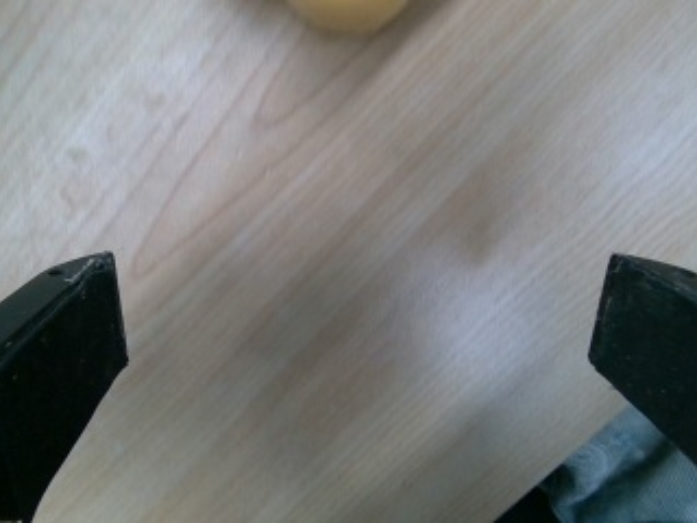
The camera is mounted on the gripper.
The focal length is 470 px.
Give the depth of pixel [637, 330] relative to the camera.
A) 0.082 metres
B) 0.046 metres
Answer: A
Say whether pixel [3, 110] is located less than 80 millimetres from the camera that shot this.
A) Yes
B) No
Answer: B
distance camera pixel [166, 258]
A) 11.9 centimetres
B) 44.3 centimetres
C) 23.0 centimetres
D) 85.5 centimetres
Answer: A
